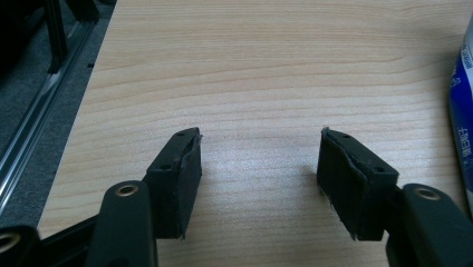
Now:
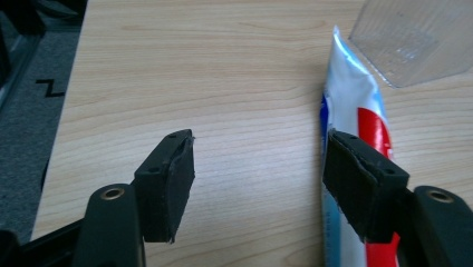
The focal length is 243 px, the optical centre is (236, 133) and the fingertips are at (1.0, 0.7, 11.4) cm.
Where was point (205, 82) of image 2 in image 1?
[273, 47]
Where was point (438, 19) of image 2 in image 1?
out of view
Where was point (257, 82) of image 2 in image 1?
[345, 49]
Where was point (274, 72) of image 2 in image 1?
[369, 37]
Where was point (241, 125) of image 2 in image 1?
[325, 104]
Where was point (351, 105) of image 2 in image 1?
out of view
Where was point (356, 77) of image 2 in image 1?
out of view
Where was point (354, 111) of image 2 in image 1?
out of view
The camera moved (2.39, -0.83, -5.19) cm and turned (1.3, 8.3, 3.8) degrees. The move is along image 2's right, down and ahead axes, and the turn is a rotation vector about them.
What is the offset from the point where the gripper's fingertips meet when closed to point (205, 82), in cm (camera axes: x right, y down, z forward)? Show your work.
Match in image 1: (273, 47)
Lens distortion: small
Without the rotation = (273, 47) rotated by (-1.3, -8.3, -3.8) degrees = (232, 53)
Disparity in y = 53 - 82 = -29 px
Pixels from centre = 53 - 133 = -80 px
Depth = (focal length * move down - pixels from centre * move ahead) / disparity = (243 * (-0.83) - (-80) * (-5.19)) / (-29) = (-201.69 - 415.2) / (-29) = -616.89 / (-29) = 21.3 cm
Right of the camera = (x - centre x) * depth / focal length = (205 - 236) * 21.3 / 243 = -2.7 cm
Down from the camera = (y - centre y) * depth / focal length = (82 - 133) * 21.3 / 243 = -4.5 cm
From the fingertips = (right, down, depth) - fingertips = (-2.7, -4.5, 21.3) - (1.0, 0.7, 11.4) = (-3.7, -5.2, 9.9) cm
If I closed now, would that point be between the fingertips? no
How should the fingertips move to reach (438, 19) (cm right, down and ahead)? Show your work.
Match in image 1: out of view, so can't triangulate
Estimated depth ~ 17.4 cm
Right of the camera ~ 14.6 cm
Down from the camera ~ -8.3 cm
From the fingertips = (right, down, depth) - fingertips = (14.6, -8.3, 17.4) - (1.0, 0.7, 11.4) = (13.6, -9.0, 6.0) cm
If I closed now, would that point be between the fingertips? no
